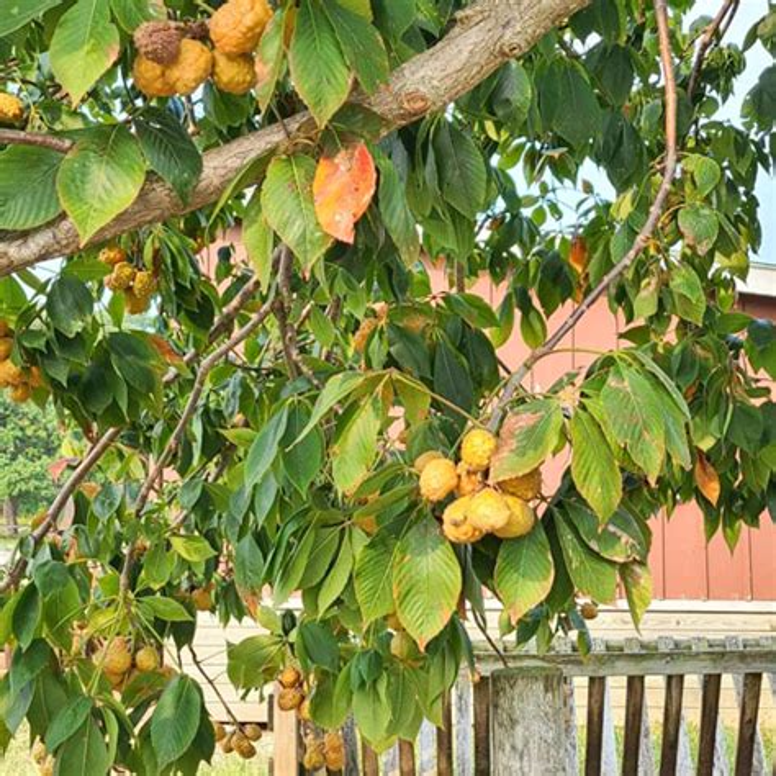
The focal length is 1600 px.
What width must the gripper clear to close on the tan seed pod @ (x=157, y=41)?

approximately 4 centimeters

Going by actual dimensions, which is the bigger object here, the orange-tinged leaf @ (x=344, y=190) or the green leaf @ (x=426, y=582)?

the green leaf

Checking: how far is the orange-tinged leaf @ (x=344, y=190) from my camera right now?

approximately 139 centimeters

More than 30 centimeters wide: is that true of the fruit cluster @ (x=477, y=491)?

no

